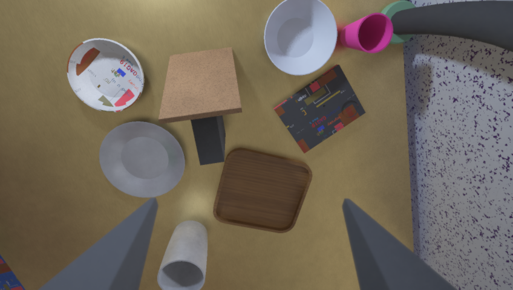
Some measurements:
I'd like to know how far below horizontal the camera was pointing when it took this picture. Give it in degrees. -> 70 deg
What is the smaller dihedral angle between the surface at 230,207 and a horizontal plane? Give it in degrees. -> 0 deg
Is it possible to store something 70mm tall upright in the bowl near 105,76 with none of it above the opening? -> no
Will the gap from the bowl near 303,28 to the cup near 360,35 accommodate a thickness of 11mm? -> yes
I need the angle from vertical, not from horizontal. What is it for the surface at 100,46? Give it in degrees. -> 51 deg
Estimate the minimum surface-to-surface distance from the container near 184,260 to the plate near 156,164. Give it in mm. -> 105mm
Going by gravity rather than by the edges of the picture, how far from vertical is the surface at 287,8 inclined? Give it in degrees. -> 34 deg
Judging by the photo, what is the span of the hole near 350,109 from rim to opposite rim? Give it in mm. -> 43mm
